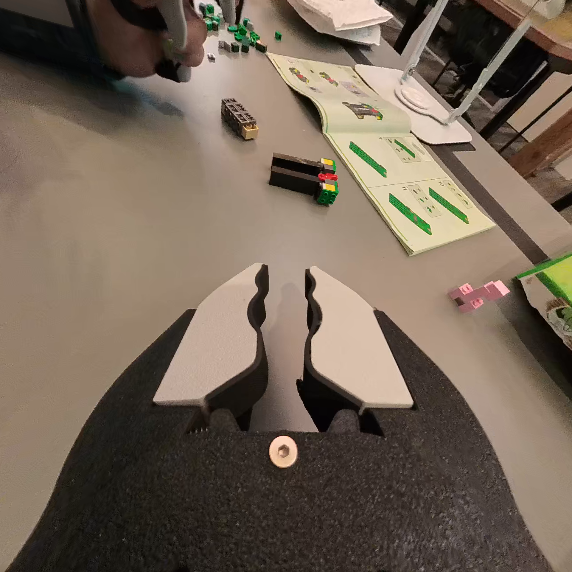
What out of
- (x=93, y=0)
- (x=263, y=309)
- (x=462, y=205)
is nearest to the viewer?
(x=263, y=309)

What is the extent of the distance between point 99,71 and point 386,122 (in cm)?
35.5

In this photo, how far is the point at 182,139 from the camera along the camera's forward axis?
23.8 cm

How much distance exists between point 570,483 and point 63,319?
37.9 centimetres

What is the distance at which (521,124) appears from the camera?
105.70 inches

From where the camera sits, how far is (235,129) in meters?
0.263

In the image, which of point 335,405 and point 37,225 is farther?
point 37,225

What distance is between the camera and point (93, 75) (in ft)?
0.792

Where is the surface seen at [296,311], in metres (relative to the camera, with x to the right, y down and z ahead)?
(0.008, 0.020, 0.188)

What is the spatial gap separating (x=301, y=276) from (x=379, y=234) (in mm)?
113

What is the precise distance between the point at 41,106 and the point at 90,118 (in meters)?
0.036

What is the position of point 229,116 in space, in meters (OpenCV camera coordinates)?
(-0.061, -0.182, 0.259)

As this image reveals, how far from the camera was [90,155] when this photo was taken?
0.200 metres

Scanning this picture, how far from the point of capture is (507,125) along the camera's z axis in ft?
9.165

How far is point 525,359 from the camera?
23.3 cm

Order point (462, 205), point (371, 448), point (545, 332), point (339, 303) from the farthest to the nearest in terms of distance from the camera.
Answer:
1. point (462, 205)
2. point (545, 332)
3. point (339, 303)
4. point (371, 448)

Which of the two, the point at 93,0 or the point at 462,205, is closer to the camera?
the point at 93,0

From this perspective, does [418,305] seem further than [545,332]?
No

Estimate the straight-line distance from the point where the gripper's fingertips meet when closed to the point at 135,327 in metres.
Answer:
0.102

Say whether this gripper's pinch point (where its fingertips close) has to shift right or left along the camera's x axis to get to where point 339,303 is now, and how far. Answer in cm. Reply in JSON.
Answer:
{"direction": "right", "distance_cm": 2.2}

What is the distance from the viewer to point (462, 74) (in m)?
1.321

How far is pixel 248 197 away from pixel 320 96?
225mm

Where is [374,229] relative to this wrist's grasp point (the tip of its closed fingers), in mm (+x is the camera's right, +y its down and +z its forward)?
(95, -51, 115)

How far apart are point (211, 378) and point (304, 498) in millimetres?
37

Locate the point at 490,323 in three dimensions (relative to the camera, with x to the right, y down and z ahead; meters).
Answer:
(0.207, 0.038, 0.243)

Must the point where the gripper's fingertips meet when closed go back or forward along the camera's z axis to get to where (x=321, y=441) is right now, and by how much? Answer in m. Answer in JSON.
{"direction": "back", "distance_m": 0.092}

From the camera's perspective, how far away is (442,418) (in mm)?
59
